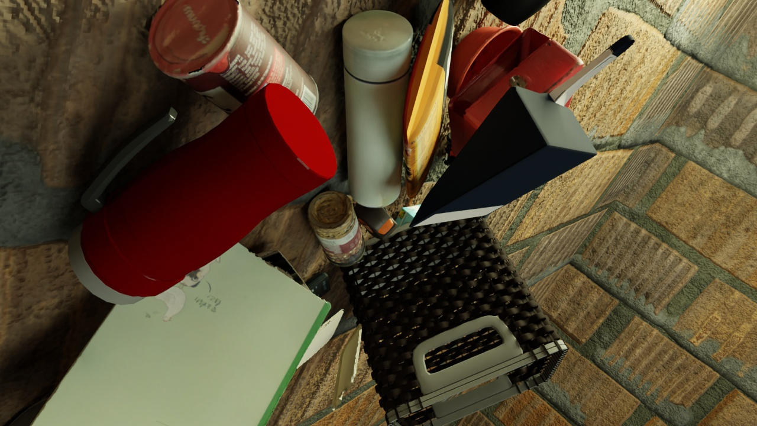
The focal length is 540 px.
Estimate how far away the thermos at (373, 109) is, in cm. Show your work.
Edge pixels: (376, 9), (376, 208)
Actual size parallel to the image plane ≈ 21.4 cm
Size in pixels = 208 − 9 = 199 px
Depth = focal length × actual size / size in pixels = 540 × 21.4 / 199 = 58.1 cm
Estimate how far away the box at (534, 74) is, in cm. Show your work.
Edge pixels: (449, 153), (582, 61)
Actual size parallel to the image plane ≈ 20.5 cm
Size in pixels = √((582 − 449)² + (153 − 61)²) = 162 px
Depth = focal length × actual size / size in pixels = 540 × 20.5 / 162 = 68.3 cm
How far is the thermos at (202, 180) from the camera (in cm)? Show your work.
Edge pixels: (79, 280), (315, 116)
Actual size parallel to the image plane ≈ 20.9 cm
Size in pixels = √((315 − 79)² + (280 − 116)²) = 287 px
Depth = focal length × actual size / size in pixels = 540 × 20.9 / 287 = 39.3 cm
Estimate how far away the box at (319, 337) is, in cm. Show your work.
Edge pixels: (282, 256), (332, 408)
Actual size parallel to the image plane ≈ 19.1 cm
Size in pixels = √((332 − 282)² + (408 − 256)²) = 160 px
Depth = focal length × actual size / size in pixels = 540 × 19.1 / 160 = 64.5 cm
